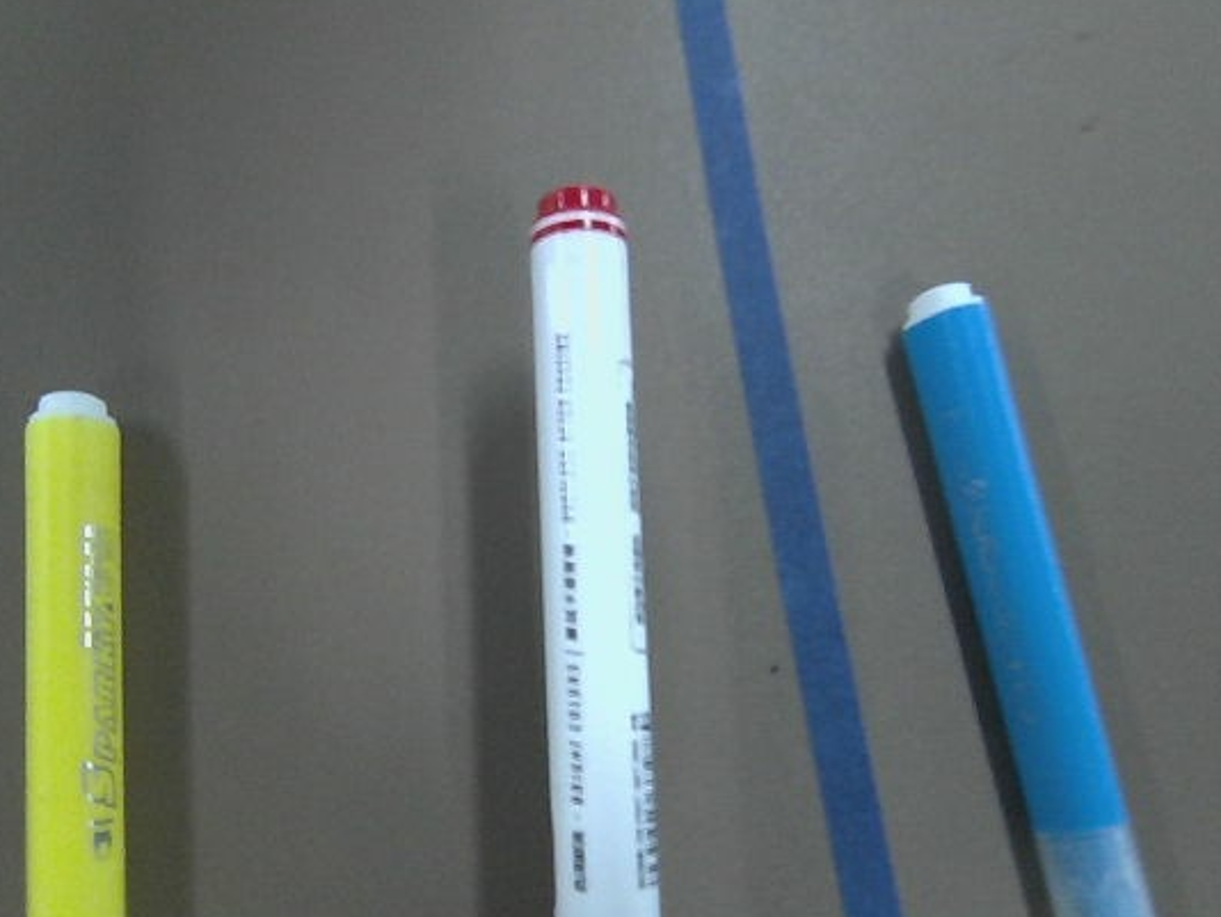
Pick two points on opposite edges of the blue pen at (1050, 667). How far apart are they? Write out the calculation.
Real size ≈ 1.5 cm
Opposite edges: (996, 682), (1085, 659)
Size in the image = sqrt((1085 - 996)^2 + (682 - 659)^2) = 92 px
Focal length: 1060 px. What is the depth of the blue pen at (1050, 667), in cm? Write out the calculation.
Distance = focal length * real size / size in the image = 1060 * 1.5 / 92 = 17.3 cm
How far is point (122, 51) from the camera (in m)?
0.219
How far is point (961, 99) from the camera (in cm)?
22.1
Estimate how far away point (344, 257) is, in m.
0.211
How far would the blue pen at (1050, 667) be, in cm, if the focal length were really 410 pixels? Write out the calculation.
Distance = focal length * real size / size in the image = 410 * 1.5 / 92 = 6.7 cm
